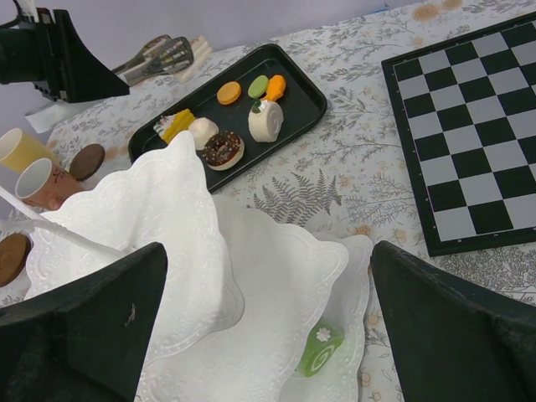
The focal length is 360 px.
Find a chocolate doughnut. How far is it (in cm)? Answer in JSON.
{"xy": [224, 151], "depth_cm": 58.1}
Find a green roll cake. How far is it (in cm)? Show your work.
Location: (325, 339)
Opposite edges: (298, 372), (334, 326)
Apparent span = sqrt((334 - 298)**2 + (372 - 326)**2) = 58 px
Real span ~ 6.0 cm
Distance = focal length * real span / apparent span = 360 * 6.0 / 58 = 37.2 cm
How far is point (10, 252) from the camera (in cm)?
70.6
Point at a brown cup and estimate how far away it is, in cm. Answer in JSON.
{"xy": [46, 184], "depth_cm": 60.1}
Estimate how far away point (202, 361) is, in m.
0.32
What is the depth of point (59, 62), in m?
0.41
